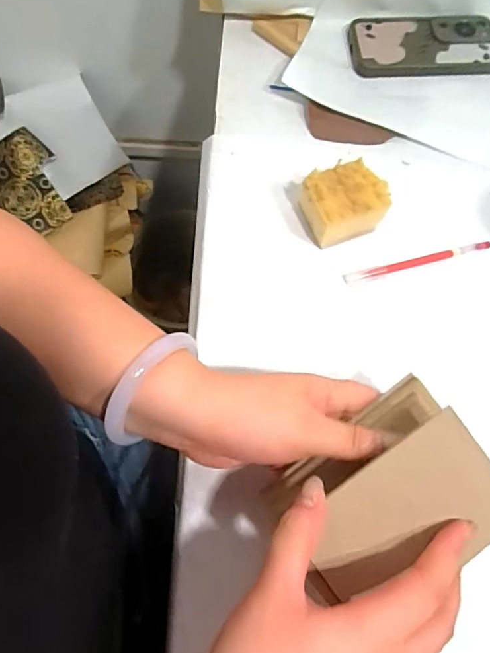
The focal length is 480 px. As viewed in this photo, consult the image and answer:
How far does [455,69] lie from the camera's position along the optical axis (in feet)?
1.710

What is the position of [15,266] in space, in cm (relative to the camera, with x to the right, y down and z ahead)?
(-15.2, -4.0, 31.8)

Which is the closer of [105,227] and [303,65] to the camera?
[303,65]

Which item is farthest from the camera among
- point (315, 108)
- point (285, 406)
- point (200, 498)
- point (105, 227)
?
point (105, 227)

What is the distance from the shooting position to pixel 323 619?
9.13 inches

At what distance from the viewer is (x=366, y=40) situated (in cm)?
52.8

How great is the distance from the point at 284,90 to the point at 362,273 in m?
0.228

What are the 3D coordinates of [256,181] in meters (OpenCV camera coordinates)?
(0.012, -0.142, 0.465)

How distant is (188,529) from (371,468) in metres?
0.154

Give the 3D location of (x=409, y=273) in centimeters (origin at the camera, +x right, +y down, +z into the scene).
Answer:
(15.1, -4.8, 43.5)

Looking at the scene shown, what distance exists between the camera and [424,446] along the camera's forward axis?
27.9cm

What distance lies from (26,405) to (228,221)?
0.272 meters

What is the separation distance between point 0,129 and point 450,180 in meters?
0.650

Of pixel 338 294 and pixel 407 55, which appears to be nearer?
pixel 338 294

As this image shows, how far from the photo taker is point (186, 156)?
2.910 ft

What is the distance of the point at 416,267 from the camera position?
17.20 inches

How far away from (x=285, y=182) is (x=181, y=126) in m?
0.437

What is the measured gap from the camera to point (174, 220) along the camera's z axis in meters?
0.982

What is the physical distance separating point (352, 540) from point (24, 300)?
249 millimetres

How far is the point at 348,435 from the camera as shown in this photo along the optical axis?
29.4 centimetres

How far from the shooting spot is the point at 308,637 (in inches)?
8.94

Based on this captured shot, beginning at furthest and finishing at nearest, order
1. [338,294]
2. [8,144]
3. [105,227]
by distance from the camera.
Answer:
1. [105,227]
2. [8,144]
3. [338,294]

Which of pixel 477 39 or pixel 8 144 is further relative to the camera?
pixel 8 144
